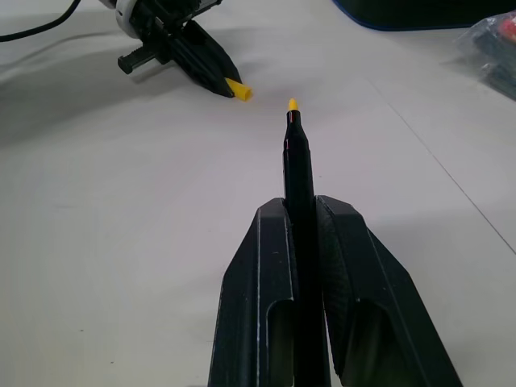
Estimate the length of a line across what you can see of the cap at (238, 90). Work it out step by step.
Real size ≈ 2.3 cm
Edge pixels: (228, 85), (251, 96)
Size in pixels = sqrt((251 - 228)^2 + (96 - 85)^2) = 25 px
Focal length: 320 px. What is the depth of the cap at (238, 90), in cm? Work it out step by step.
Depth = focal length * real size / size in pixels = 320 * 2.3 / 25 = 29.4 cm
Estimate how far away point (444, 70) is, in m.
0.38
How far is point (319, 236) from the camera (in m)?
0.08
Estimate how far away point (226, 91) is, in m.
0.29
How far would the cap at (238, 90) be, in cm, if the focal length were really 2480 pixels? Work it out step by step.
Depth = focal length * real size / size in pixels = 2480 * 2.3 / 25 = 228.2 cm
